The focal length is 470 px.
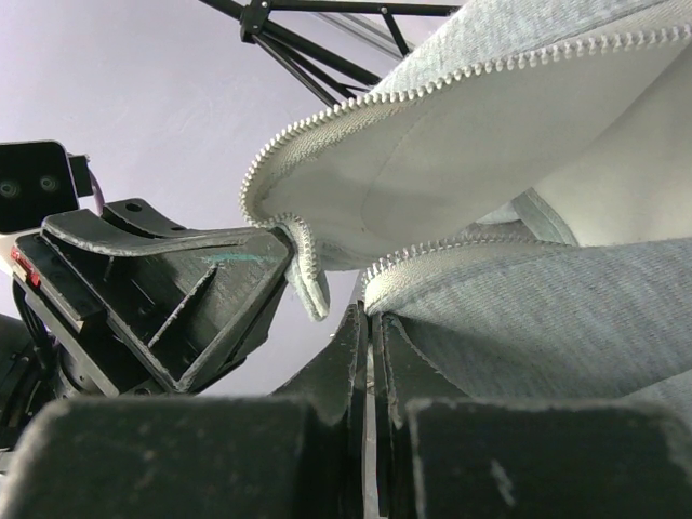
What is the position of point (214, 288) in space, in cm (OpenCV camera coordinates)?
(-5.3, 1.2, 19.4)

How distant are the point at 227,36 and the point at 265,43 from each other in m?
0.285

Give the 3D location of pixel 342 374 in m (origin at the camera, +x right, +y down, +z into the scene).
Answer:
(-0.001, 0.022, 0.089)

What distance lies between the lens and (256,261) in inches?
7.16

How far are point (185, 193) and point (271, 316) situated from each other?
0.645 metres

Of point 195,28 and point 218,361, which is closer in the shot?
point 218,361

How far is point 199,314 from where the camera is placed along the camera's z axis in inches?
7.90

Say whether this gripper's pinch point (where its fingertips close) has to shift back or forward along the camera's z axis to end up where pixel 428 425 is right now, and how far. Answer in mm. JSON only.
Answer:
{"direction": "back", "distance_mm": 115}

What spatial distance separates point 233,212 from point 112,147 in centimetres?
20.9

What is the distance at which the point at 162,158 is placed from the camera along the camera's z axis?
78.5cm

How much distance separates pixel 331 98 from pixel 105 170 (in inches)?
15.86

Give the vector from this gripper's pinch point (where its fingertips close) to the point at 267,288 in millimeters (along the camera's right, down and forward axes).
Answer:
(-39, -6, 35)

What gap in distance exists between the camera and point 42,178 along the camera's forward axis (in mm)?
245

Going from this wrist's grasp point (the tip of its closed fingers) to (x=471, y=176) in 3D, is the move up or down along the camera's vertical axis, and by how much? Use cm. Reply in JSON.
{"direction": "up", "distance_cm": 4.9}

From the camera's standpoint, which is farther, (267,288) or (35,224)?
(35,224)

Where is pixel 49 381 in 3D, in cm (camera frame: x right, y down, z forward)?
(-16.0, 6.6, 26.1)

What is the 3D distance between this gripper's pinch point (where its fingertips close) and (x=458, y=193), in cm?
6.4

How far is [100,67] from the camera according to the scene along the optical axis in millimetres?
768

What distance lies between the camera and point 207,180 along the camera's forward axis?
802 mm

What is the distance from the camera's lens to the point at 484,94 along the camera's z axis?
145 mm

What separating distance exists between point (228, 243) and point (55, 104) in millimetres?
730

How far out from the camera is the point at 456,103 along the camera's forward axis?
14.3 centimetres

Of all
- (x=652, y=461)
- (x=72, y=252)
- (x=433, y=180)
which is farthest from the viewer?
(x=72, y=252)

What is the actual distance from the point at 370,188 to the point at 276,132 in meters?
0.710

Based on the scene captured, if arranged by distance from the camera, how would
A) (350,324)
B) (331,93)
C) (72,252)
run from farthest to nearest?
1. (331,93)
2. (72,252)
3. (350,324)

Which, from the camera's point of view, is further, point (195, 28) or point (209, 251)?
point (195, 28)

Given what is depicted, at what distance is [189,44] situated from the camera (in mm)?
805
